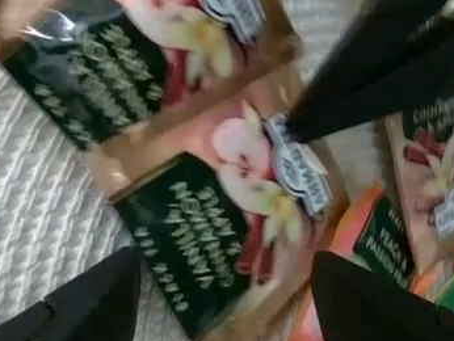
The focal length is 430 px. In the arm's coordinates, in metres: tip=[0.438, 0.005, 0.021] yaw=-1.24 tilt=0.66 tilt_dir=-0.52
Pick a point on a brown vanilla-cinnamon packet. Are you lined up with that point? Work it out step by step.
Brown vanilla-cinnamon packet: at (130, 38)
Going straight down, the gripper lands at: (223, 269)
Offset right in the image ≈ -0.030 m
Offset up in the image ≈ 0.054 m
Image right, in the arm's axes = (cos(yaw), sin(yaw)) = (cos(-1.24), sin(-1.24)) = (0.325, -0.946)
Image up, in the arm's axes = (-sin(yaw), cos(yaw)) = (0.946, 0.325)
Move = offset right × image right + offset up × image up = -0.030 × (0.325, -0.946) + 0.054 × (0.946, 0.325) = (0.041, 0.046) m
Target = tip + move = (0.438, 0.005) + (0.041, 0.046) = (0.479, 0.051) m
Length of the move = √(0.041² + 0.046²) = 0.062 m
Lined up (within 0.02 m)? 0.062 ≥ 0.02, so no
